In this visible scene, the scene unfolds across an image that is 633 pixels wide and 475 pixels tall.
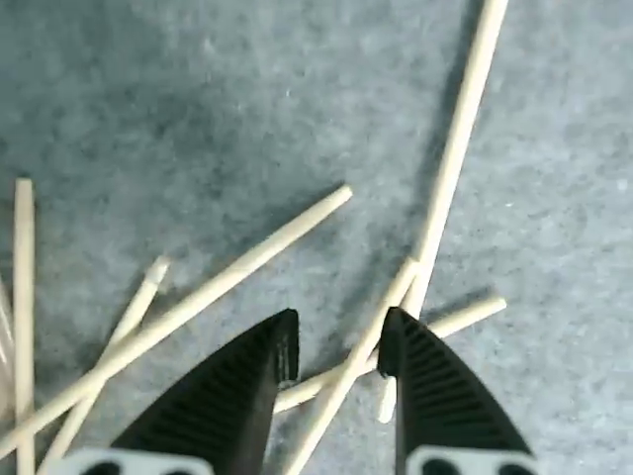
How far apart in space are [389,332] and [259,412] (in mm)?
39

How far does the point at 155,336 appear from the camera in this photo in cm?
15.9

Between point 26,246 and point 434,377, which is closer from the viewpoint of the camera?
point 434,377

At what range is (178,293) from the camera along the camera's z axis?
0.15 meters

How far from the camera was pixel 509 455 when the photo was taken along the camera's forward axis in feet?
0.25

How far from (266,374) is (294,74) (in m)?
0.08

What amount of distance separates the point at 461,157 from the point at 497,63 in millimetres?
28

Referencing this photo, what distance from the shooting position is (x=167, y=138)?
0.14 meters

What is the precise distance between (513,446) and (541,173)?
89 millimetres

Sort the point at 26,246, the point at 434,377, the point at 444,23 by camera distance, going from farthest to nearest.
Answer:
the point at 26,246 → the point at 444,23 → the point at 434,377

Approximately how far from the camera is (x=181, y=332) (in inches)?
6.27

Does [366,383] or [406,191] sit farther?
[366,383]

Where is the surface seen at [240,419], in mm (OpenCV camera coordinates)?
(-16, 35, 86)

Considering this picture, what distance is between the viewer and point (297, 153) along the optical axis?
0.14 meters

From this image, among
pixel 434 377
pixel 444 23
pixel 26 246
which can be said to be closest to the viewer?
pixel 434 377

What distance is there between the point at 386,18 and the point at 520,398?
0.14m

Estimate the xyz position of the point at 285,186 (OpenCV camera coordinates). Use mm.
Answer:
(-13, -16, 142)

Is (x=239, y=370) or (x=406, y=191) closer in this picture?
(x=239, y=370)

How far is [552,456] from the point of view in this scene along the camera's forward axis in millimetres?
171

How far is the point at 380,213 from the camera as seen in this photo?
0.14 metres

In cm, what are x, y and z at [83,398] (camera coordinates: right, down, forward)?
(-9.1, 6.0, 16.7)

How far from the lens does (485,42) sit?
0.412ft

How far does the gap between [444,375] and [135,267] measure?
0.353ft
